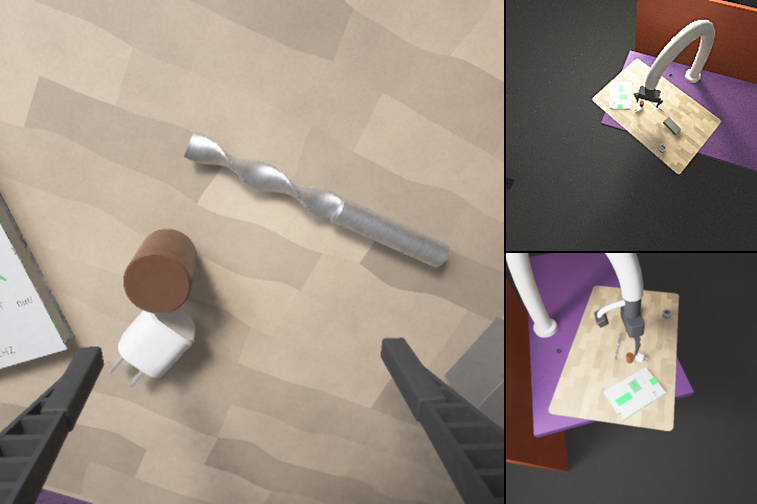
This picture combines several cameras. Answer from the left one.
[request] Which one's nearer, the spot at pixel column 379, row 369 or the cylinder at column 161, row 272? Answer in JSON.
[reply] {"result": "cylinder at column 161, row 272"}
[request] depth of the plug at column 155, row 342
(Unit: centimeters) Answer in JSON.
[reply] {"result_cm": 18.7}
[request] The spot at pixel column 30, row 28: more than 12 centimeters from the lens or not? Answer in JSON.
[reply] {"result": true}
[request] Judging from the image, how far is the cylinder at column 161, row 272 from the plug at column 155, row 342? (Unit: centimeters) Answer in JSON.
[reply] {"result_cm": 4.1}
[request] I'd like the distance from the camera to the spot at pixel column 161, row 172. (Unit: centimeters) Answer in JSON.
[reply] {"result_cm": 18.5}
